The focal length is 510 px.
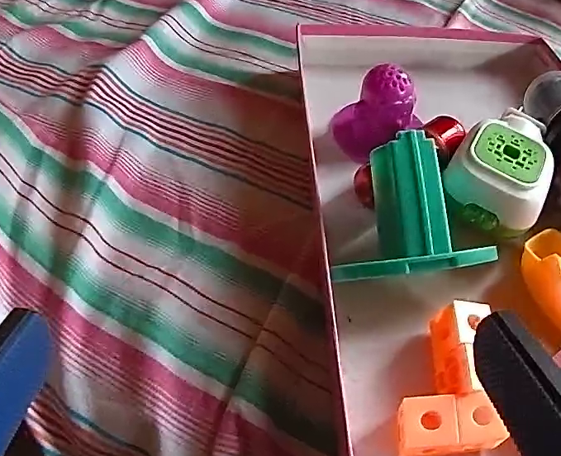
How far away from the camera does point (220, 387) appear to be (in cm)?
19.7

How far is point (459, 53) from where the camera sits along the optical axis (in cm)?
32.8

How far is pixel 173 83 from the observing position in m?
0.325

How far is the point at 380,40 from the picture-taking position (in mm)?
321

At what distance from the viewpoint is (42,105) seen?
0.306 m

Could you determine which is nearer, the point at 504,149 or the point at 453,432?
the point at 453,432

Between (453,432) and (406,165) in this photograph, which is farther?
(406,165)

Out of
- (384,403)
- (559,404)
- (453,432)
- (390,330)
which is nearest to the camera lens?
(559,404)

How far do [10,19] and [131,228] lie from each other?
10.79 inches

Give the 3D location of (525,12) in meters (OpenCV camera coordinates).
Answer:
(0.233, -0.194, 0.406)

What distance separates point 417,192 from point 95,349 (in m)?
0.151

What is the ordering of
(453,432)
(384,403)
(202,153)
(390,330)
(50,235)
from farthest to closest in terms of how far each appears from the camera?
(202,153) > (50,235) > (390,330) > (384,403) > (453,432)

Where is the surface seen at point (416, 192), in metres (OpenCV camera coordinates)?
(0.055, -0.013, 0.201)

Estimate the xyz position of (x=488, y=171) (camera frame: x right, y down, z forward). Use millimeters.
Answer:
(95, -24, 217)

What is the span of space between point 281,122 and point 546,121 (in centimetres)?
15.8

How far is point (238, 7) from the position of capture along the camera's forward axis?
0.388 meters

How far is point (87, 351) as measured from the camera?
20.6 cm

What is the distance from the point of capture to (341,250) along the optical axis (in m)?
0.238

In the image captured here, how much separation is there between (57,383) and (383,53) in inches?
11.09

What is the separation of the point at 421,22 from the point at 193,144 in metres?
0.219

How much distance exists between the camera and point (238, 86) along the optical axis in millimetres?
323

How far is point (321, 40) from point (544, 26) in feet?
0.767

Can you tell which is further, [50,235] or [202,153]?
[202,153]
